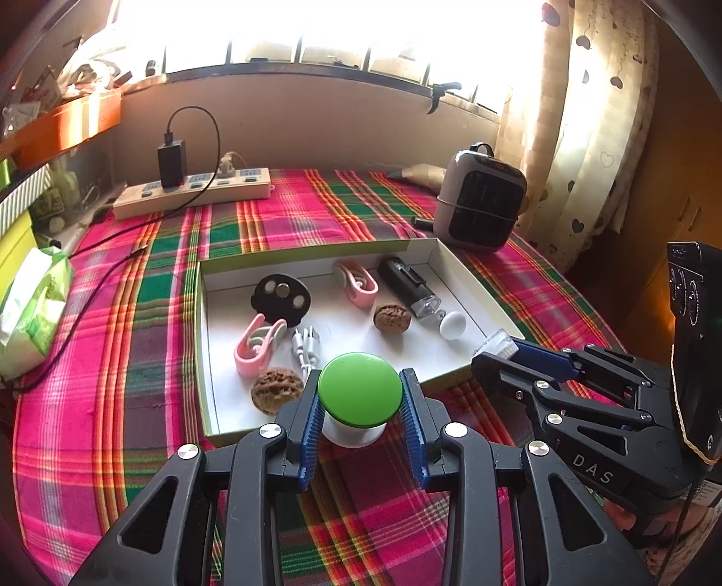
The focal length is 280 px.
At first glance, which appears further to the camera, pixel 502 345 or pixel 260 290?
pixel 260 290

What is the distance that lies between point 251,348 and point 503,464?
16.5cm

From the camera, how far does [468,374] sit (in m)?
0.189

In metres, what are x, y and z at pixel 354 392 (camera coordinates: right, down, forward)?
(-0.002, 0.032, 0.101)

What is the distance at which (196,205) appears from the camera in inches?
12.99

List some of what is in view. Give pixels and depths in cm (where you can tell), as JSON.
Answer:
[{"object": "black disc", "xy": [280, 298], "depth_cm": 20.9}, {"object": "green domed lid", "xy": [359, 387], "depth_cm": 10.3}, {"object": "shallow box", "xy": [317, 249], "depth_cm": 23.9}, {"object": "white ball", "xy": [452, 324], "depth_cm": 22.5}, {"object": "black cylinder", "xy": [408, 285], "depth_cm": 24.7}, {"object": "white cable", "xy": [305, 350]}]

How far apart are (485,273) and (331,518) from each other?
31.7cm

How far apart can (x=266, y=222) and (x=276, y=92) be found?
32.5cm

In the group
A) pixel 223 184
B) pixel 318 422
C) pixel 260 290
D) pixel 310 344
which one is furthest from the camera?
pixel 223 184

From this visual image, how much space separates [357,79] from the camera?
42.0 centimetres

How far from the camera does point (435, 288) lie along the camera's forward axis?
0.283 m

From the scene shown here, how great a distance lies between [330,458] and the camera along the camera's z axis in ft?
0.493

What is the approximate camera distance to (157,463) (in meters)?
0.117

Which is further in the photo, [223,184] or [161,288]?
[223,184]

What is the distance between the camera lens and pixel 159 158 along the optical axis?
0.273 meters

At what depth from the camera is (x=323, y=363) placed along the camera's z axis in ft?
0.642

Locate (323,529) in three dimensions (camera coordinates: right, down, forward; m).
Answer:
(-0.021, 0.124, 0.118)

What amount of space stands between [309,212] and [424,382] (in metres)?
0.284
